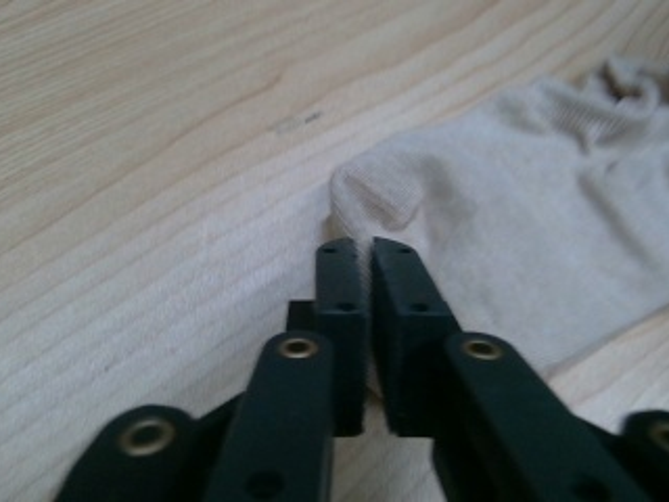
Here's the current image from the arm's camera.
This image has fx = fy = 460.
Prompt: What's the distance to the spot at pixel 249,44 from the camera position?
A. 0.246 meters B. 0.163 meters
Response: B.

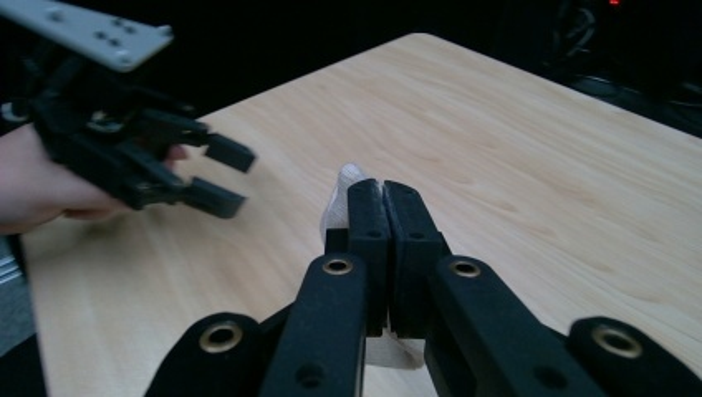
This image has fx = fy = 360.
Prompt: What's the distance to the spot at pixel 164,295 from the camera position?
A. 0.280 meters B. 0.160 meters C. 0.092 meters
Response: A.

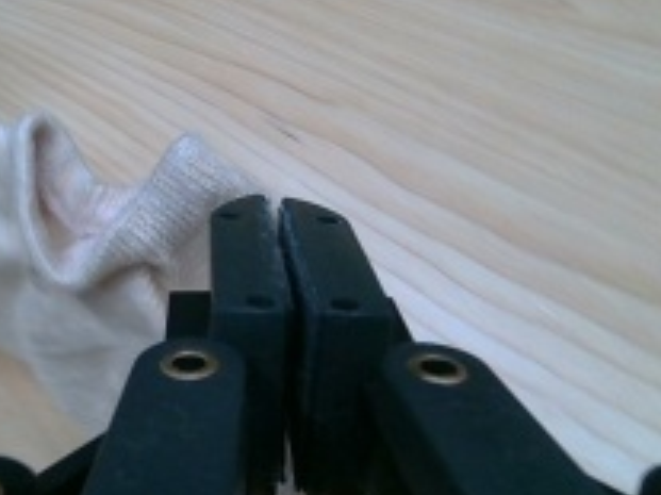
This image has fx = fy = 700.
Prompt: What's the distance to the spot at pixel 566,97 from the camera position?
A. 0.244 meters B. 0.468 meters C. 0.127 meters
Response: A.

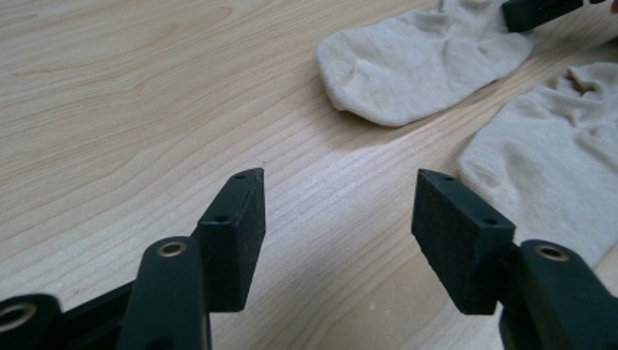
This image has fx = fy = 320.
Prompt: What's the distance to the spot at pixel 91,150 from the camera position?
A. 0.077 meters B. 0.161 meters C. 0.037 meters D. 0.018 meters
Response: B.

